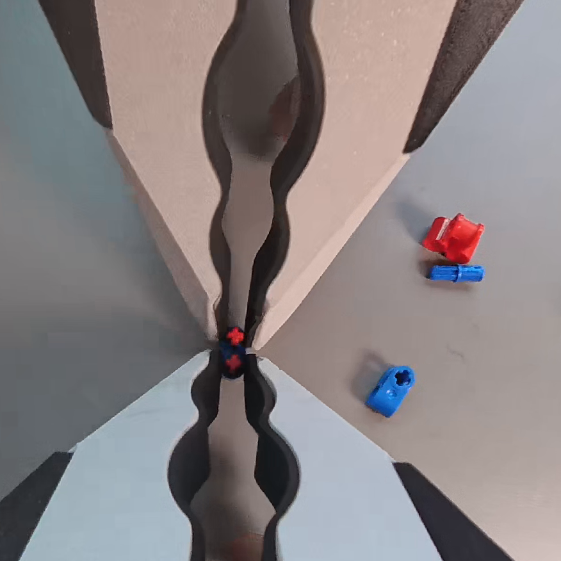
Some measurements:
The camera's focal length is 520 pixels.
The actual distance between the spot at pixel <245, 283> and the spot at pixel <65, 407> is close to 0.067 m.
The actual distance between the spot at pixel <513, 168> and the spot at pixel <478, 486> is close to 0.103 m.
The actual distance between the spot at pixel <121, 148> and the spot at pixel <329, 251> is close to 0.051 m.
